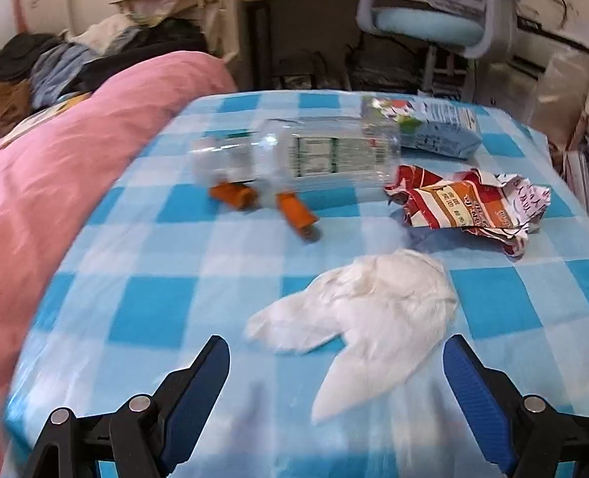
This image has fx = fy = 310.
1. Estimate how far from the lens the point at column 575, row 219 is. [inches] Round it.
Approx. 8 inches.
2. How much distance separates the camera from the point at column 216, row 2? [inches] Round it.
Approx. 28 inches.
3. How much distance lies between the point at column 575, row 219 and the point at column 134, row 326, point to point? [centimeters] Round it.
Approx. 38 centimeters.
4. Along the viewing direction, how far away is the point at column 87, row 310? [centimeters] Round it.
Approx. 18 centimeters.
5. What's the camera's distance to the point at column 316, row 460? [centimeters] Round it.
Approx. 12 centimeters.
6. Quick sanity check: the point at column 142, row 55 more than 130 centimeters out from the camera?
No.
